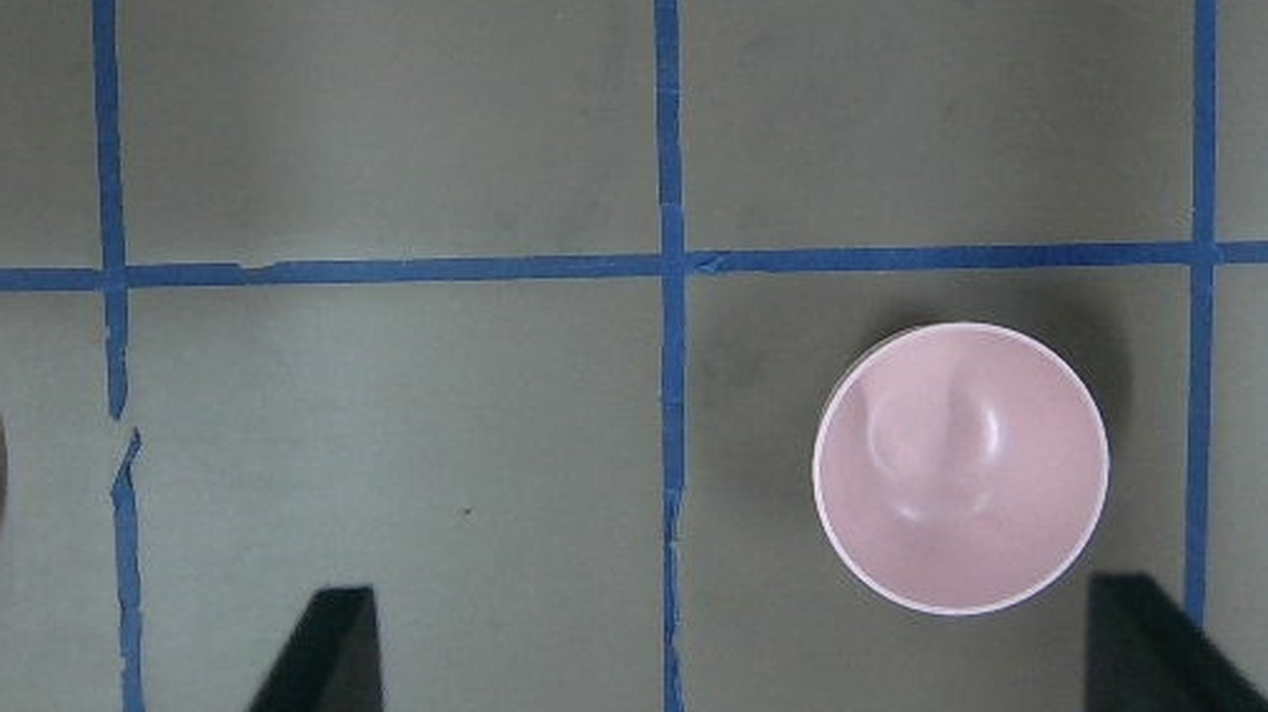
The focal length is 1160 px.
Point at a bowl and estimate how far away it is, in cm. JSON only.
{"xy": [961, 455], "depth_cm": 51.7}
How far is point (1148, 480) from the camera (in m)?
0.526
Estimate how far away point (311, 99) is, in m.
0.503
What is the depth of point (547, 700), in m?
0.525
